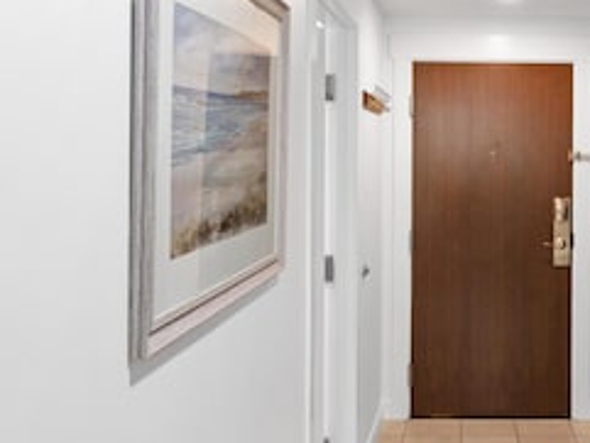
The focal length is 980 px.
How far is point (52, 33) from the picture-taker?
1.18 meters

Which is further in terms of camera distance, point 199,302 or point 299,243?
point 299,243

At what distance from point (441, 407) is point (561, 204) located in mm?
1347

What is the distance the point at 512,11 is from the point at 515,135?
0.73 meters

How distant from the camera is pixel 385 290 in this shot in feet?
18.0

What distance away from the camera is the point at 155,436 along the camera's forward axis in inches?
61.4

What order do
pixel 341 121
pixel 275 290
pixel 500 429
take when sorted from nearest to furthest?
pixel 275 290 → pixel 341 121 → pixel 500 429

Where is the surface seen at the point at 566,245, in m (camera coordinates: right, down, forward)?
(1.54, 0.14, 5.41)

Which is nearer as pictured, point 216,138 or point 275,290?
point 216,138

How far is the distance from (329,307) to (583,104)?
2133mm

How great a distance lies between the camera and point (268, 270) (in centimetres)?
225

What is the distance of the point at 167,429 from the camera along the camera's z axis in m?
1.62

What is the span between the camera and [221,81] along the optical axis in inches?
71.3

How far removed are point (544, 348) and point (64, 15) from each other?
4678 mm

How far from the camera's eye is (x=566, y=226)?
5.41m

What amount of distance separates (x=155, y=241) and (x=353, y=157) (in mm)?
2783

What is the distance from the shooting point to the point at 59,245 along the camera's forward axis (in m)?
1.21

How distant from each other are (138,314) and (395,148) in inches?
165

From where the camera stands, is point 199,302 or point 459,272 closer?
point 199,302

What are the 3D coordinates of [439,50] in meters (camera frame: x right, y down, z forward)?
(0.81, -0.96, 5.43)

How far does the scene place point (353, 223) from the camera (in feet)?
13.9

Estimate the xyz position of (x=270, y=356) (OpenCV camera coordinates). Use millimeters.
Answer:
(-51, 319, 2397)

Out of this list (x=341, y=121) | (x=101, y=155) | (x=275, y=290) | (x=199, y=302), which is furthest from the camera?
(x=341, y=121)
